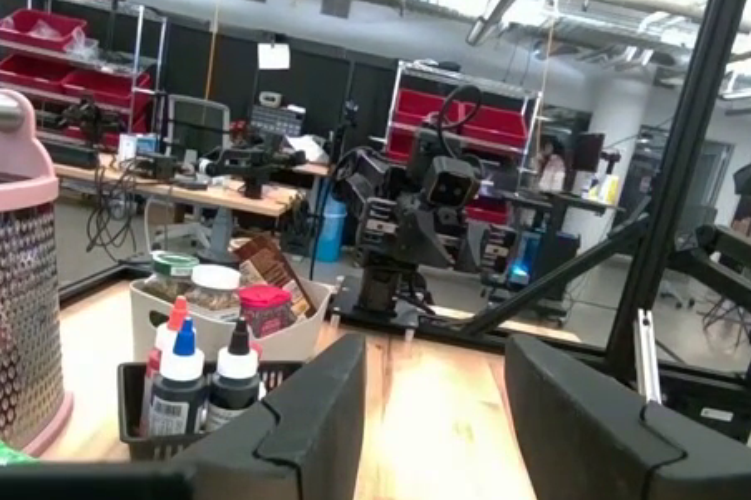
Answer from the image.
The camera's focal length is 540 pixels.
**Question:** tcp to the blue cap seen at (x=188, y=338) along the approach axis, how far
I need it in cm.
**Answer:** 23 cm

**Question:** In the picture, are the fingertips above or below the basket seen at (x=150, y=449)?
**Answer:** above

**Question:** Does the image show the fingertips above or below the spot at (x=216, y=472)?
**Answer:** above

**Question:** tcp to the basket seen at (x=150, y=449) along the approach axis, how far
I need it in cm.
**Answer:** 19 cm

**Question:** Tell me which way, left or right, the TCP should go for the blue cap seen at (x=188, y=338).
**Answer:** left

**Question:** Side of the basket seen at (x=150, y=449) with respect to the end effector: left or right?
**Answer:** left

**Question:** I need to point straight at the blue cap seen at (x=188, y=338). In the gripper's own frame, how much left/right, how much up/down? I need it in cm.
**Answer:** left 15 cm / down 11 cm

